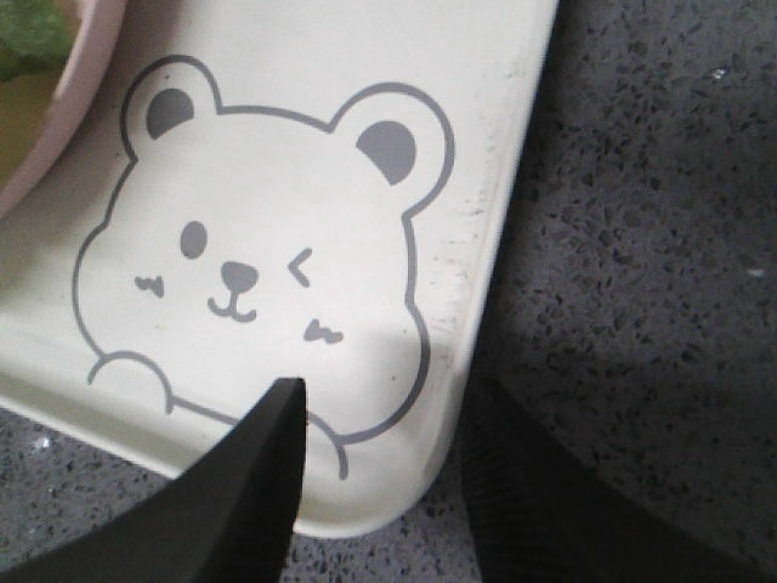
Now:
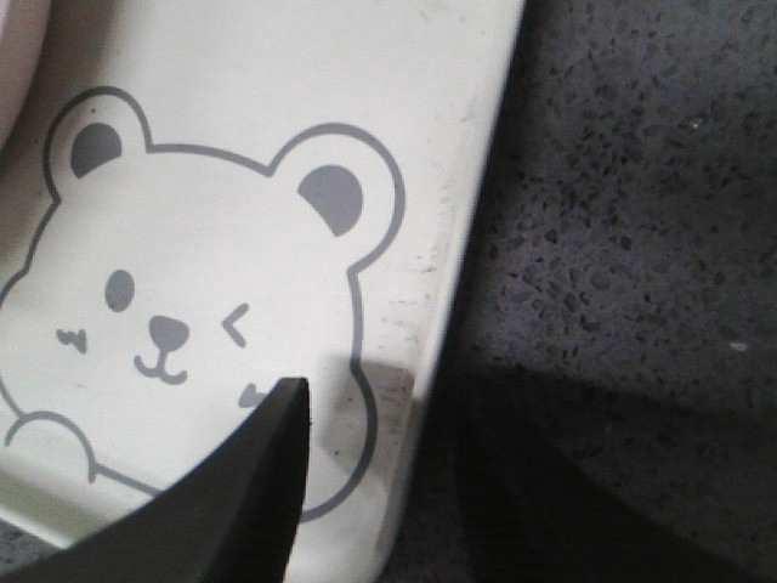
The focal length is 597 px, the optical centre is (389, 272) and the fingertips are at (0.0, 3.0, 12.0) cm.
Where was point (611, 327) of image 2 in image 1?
[641, 259]
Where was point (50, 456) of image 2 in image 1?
[130, 390]
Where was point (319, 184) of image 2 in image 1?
[376, 138]
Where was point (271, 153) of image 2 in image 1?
[331, 111]
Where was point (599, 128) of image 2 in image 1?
[631, 81]
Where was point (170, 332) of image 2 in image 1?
[240, 275]
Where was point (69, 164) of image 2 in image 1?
[145, 126]
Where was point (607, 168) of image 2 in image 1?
[639, 116]
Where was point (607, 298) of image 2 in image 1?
[638, 233]
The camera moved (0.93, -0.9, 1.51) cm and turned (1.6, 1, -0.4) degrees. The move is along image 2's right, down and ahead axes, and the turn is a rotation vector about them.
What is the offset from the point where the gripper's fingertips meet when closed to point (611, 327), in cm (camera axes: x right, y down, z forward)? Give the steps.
In image 1: (641, 259)
Lens distortion: small
Corrected for the turn = (641, 259) rotated by (-1.6, -1, 0.4) degrees = (629, 277)
Disparity in y = 277 - 327 = -50 px
Pixels from centre = 277 - 272 = 5 px
Depth = (focal length * move down - pixels from centre * move ahead) / disparity = (597 * (-0.9) - 5 * 1.51) / (-50) = (-537.3 - 7.55) / (-50) = -544.85 / (-50) = 10.9 cm
Right of the camera = (x - centre x) * depth / focal length = (611 - 389) * 10.9 / 597 = 4.1 cm
Down from the camera = (y - centre y) * depth / focal length = (327 - 272) * 10.9 / 597 = 1.0 cm
From the fingertips = (right, down, depth) - fingertips = (4.1, 1.0, 10.9) - (0.0, 3.0, 12.0) = (4.1, -2.0, -1.1) cm
Between the fingers? no
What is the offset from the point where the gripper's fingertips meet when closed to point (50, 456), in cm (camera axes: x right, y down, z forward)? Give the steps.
In image 1: (130, 390)
Lens distortion: small
Corrected for the turn = (130, 390) rotated by (-1.6, -1, 0.4) degrees = (115, 407)
Disparity in x = 115 - 50 = 65 px
Pixels from centre = 115 - 389 = -274 px
Depth = (focal length * move right - pixels from centre * move ahead) / disparity = (597 * 0.93 - (-274) * 1.51) / 65 = (555.21 - (-413.74)) / 65 = 968.95 / 65 = 14.9 cm
Right of the camera = (x - centre x) * depth / focal length = (50 - 389) * 14.9 / 597 = -8.5 cm
Down from the camera = (y - centre y) * depth / focal length = (456 - 272) * 14.9 / 597 = 4.6 cm
From the fingertips = (right, down, depth) - fingertips = (-8.5, 4.6, 14.9) - (0.0, 3.0, 12.0) = (-8.5, 1.6, 2.9) cm
Between the fingers? no
